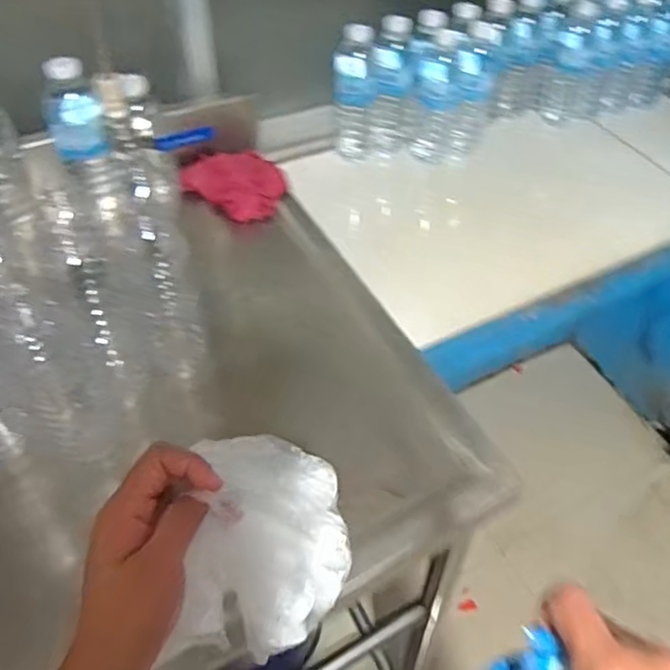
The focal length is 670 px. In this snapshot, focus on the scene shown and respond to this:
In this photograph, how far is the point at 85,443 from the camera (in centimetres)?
67.6

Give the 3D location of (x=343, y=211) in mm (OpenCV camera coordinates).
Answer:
(15, -212, 1135)

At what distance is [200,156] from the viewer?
2.884ft

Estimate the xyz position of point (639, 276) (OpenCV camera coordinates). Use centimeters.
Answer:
(44.2, -8.4, 93.9)

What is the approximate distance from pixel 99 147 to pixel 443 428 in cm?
49.3

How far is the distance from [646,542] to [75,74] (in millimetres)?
1429

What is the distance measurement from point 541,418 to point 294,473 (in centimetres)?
132.2

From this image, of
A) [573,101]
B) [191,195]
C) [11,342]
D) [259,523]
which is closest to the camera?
[259,523]

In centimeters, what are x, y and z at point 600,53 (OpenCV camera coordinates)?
(43.4, -45.9, 102.9)

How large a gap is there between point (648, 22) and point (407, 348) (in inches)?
29.02

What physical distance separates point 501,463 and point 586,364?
1.257 meters

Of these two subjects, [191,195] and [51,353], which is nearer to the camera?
[51,353]

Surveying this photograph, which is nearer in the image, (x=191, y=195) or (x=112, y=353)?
(x=112, y=353)

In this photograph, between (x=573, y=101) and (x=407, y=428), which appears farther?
(x=573, y=101)

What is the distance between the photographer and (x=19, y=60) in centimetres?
103.1

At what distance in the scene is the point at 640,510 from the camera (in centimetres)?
150.1

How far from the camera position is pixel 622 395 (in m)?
1.739

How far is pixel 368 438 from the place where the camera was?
660 mm

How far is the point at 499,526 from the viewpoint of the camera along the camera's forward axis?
1541 millimetres

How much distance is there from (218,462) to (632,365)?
151.4 cm

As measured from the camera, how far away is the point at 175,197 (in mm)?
865

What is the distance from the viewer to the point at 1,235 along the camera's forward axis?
798 mm

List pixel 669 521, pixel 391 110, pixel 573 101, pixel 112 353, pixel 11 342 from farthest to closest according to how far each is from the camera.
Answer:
1. pixel 669 521
2. pixel 573 101
3. pixel 391 110
4. pixel 112 353
5. pixel 11 342
